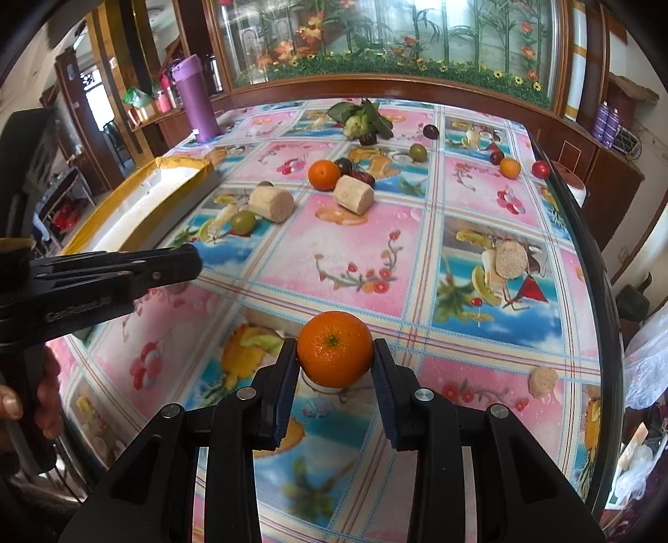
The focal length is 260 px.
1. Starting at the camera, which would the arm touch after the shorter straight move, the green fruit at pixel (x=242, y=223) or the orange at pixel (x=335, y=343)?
the orange
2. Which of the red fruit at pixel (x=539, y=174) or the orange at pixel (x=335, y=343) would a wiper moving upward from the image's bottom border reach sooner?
the orange
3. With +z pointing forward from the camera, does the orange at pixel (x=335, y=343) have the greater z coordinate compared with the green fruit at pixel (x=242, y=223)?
no
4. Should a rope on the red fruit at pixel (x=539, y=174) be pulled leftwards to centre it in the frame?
yes
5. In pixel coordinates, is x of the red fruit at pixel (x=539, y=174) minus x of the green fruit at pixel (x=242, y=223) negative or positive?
positive
